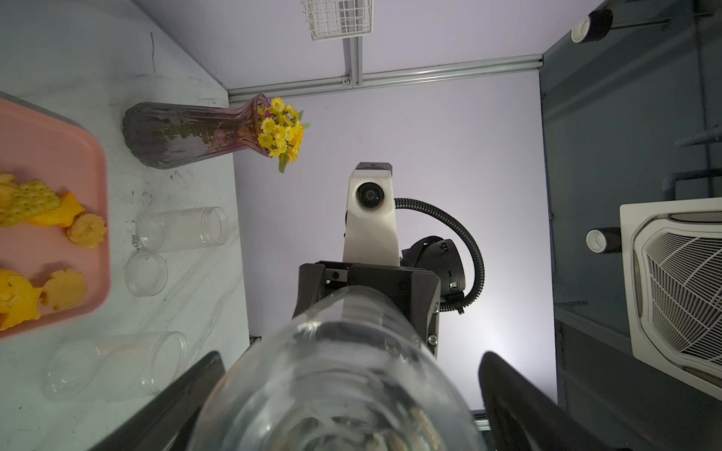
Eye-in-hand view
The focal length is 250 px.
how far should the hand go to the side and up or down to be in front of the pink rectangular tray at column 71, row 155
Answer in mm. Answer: 357 millimetres left; 15 millimetres up
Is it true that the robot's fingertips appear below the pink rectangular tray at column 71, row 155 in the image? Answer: yes
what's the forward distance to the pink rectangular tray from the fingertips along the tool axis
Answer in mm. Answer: approx. 258 millimetres
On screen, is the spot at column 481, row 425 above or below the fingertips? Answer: below
